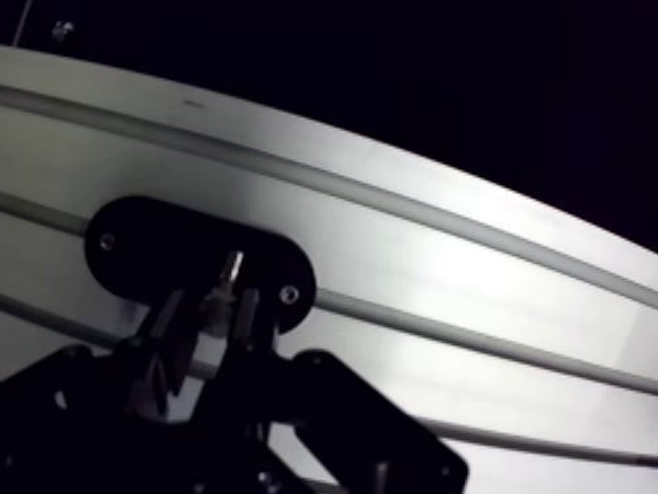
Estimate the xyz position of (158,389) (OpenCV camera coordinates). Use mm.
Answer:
(-46, 39, 128)

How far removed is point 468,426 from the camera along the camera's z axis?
252mm

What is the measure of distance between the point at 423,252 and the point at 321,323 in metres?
0.057

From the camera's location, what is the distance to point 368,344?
0.760ft

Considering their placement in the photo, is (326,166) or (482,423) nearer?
(326,166)

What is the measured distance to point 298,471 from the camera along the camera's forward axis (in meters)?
0.238

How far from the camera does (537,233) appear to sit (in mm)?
230

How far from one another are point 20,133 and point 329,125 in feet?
0.475

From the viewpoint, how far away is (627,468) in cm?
26.4

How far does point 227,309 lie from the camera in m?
0.173

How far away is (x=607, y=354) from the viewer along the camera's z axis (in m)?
0.246

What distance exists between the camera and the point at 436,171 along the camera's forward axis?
221mm

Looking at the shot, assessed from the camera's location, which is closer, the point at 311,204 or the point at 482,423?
the point at 311,204

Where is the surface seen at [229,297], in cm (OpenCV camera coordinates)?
(-3.5, 1.8, 17.6)

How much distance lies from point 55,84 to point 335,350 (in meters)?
0.181

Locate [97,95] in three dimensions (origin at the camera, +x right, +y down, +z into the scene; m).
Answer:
(-0.103, -0.069, 0.202)

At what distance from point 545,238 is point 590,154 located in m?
0.050

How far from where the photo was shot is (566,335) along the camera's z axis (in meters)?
0.241

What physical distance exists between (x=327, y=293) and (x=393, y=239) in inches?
1.53

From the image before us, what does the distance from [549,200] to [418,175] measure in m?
0.069

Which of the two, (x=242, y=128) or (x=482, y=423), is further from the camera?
(x=482, y=423)
